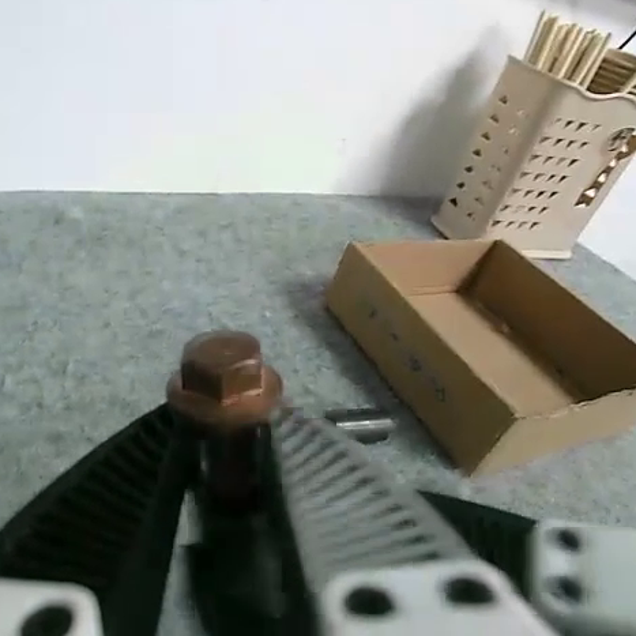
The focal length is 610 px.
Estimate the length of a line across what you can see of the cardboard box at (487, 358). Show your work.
Physical size ≈ 18.3 cm
Opposite edges: (347, 249), (591, 439)
Size in pixels = √((591 - 347)² + (439 - 249)²) = 309 px
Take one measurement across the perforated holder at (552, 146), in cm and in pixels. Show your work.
Physical size ≈ 14.4 cm
Opposite edges: (475, 130), (607, 193)
Size in pixels = √((607 - 475)² + (193 - 130)²) = 146 px
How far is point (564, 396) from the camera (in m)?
0.409
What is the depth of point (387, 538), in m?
0.079
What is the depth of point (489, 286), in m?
0.481
